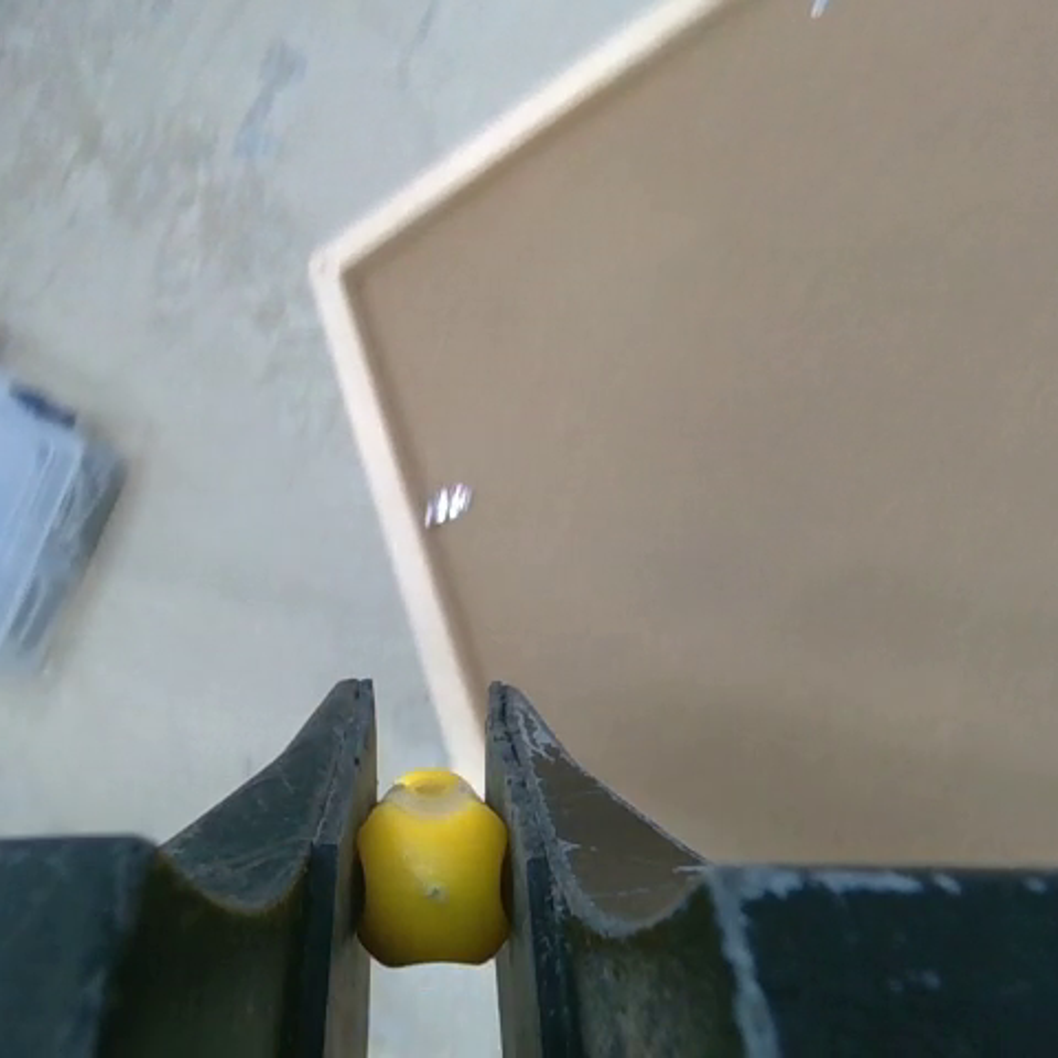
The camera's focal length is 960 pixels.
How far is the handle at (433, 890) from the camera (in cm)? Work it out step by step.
True size ~ 1.9 cm
Edges: (430, 770), (435, 962)
Size in pixels = sqrt((435 - 430)**2 + (962 - 770)**2) = 192 px
Distance from the camera = focal length * true size / size in pixels = 960 * 1.9 / 192 = 9.5 cm
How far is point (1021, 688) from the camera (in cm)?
25.3
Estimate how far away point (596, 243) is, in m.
0.337
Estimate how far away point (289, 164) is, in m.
0.438
